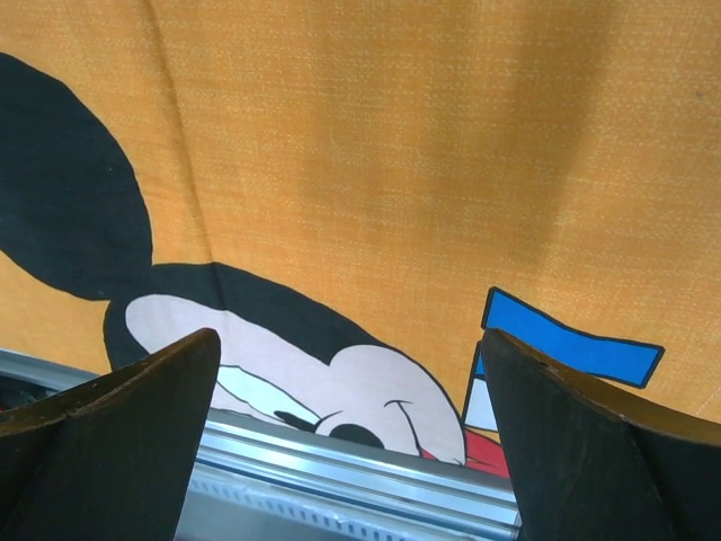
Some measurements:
The camera sees the spot at x=402, y=152 at a depth of 0.16 meters.
The distance separating the spot at x=685, y=191 and the spot at x=118, y=316 is roughly 0.30 meters.
The depth of the spot at x=150, y=443 is 0.10 meters.
The spot at x=526, y=287 is at a depth of 0.18 meters.
The spot at x=118, y=316 has a depth from the camera of 0.28 meters.
